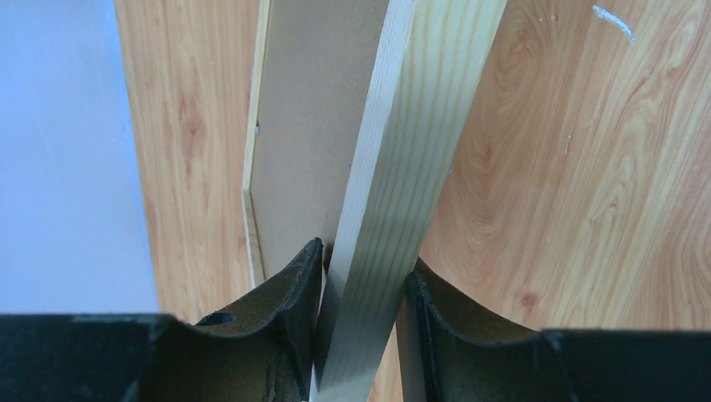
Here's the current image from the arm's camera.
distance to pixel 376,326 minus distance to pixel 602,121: -13 centimetres
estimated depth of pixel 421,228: 10 centimetres
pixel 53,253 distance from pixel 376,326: 60 centimetres
